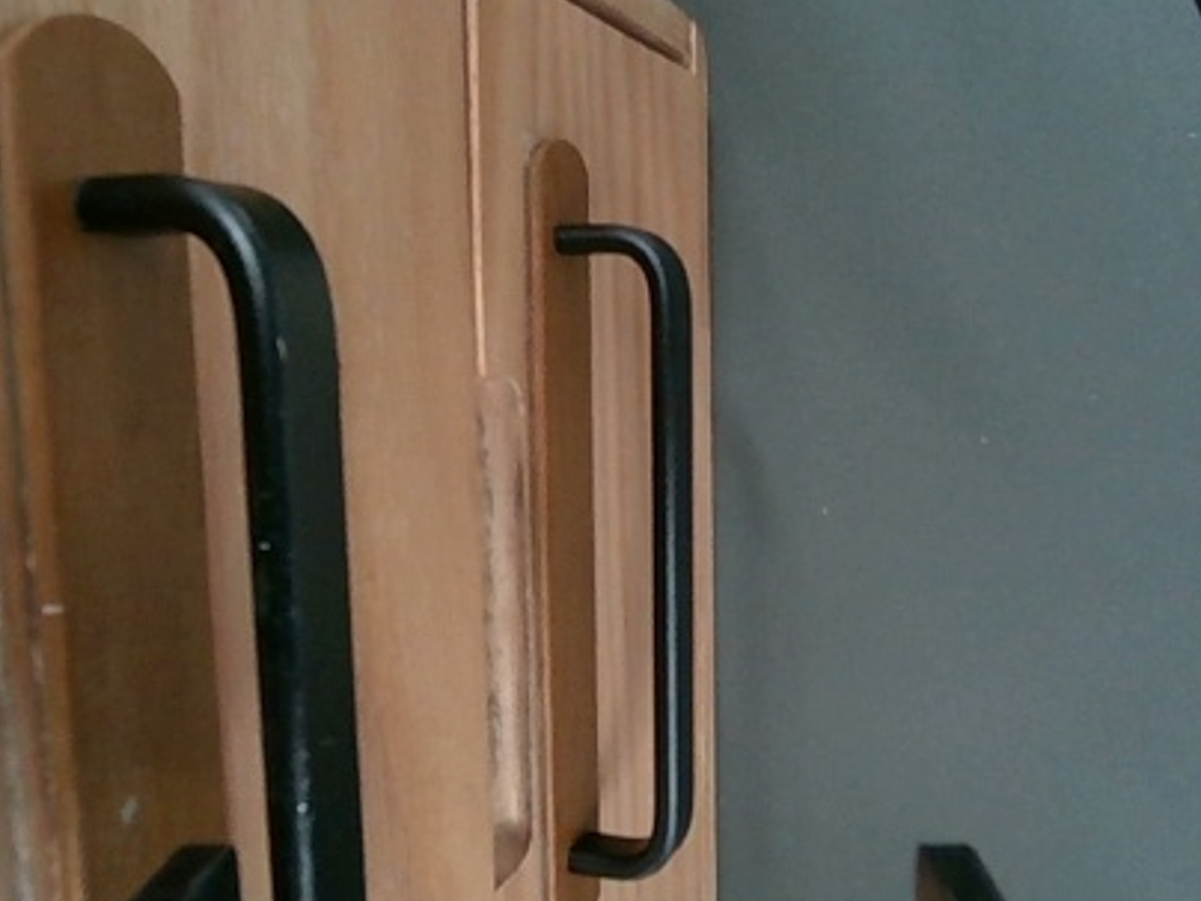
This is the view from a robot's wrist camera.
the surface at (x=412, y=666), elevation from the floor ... 20.9 cm
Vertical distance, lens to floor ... 39.8 cm
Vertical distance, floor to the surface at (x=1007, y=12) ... 0.0 cm
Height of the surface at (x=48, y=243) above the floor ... 29.3 cm
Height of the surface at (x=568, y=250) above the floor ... 13.4 cm
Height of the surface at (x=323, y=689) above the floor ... 28.1 cm
